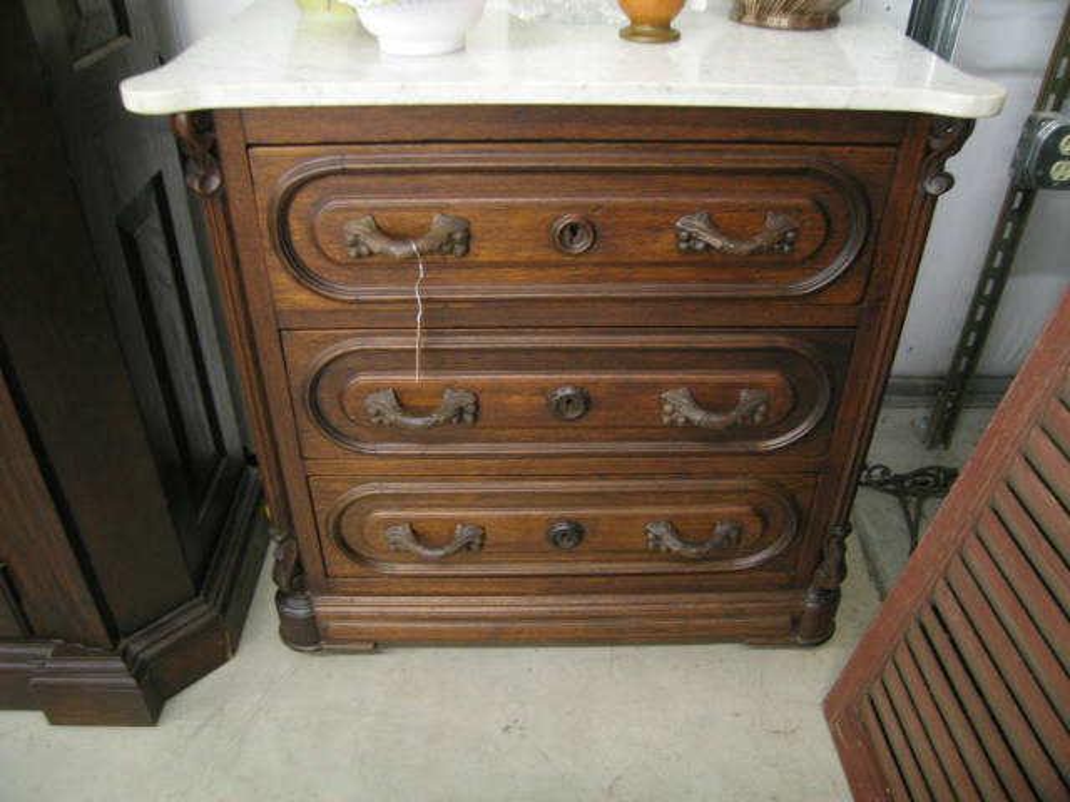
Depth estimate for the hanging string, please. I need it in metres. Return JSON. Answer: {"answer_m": 1.44}
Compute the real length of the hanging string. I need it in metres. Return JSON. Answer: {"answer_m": 0.18}
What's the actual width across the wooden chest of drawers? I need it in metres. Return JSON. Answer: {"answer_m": 0.85}
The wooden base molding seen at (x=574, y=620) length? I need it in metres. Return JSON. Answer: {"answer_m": 0.85}
